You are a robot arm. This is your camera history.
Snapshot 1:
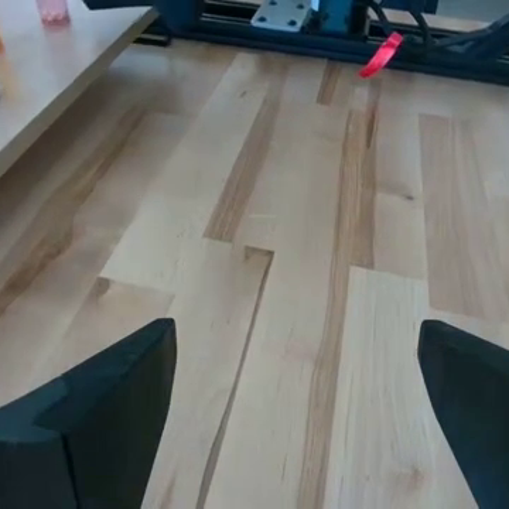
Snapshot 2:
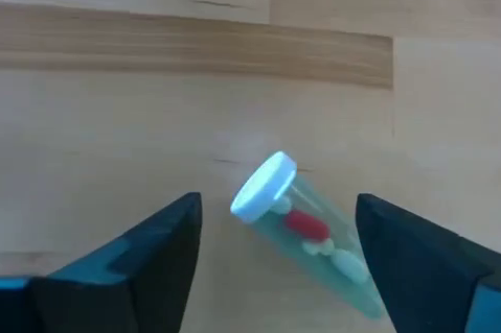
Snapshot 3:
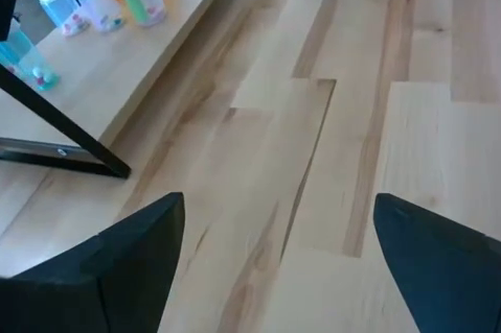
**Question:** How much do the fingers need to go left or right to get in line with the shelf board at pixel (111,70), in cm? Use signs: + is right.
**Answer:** -14.0

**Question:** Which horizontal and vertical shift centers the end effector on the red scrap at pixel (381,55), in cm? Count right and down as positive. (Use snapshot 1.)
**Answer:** +10.2, -8.8

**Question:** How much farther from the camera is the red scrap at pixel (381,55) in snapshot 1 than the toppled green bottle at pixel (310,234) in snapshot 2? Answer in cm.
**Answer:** 29.9

